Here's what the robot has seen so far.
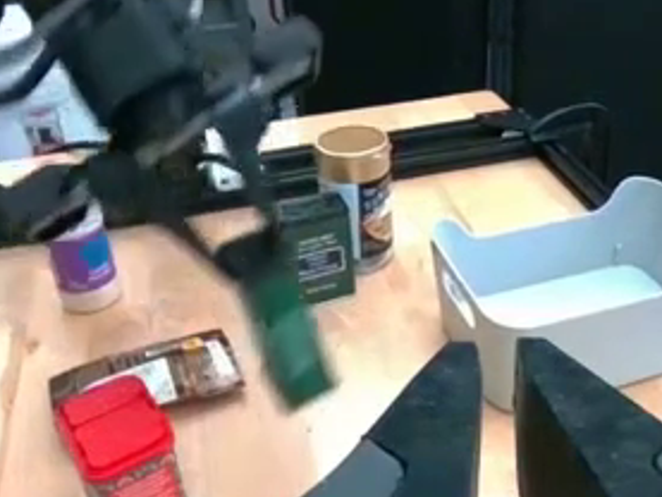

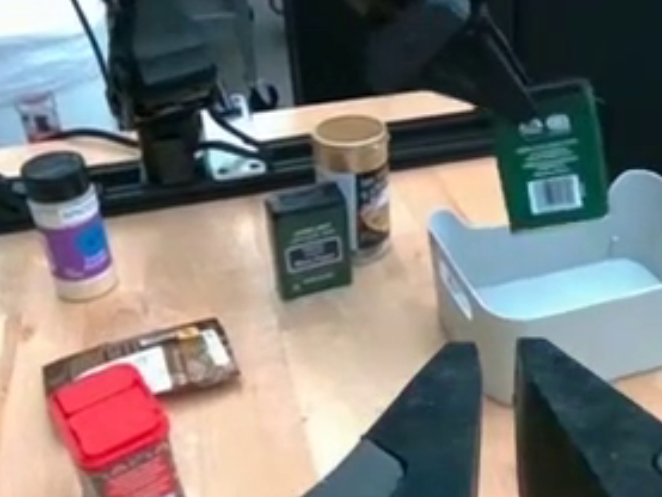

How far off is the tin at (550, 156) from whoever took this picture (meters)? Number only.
0.432

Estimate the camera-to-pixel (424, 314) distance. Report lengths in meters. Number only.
0.584

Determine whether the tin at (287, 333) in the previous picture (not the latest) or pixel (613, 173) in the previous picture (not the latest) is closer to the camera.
tin at (287, 333) in the previous picture (not the latest)

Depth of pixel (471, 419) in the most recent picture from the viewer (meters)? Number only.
0.076

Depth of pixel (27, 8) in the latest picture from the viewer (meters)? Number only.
2.134

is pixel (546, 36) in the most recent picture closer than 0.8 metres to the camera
no

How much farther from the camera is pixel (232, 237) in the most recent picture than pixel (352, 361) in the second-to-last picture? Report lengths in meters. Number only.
0.137

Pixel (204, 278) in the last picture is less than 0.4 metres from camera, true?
no

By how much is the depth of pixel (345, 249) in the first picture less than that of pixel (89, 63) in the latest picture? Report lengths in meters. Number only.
1.507

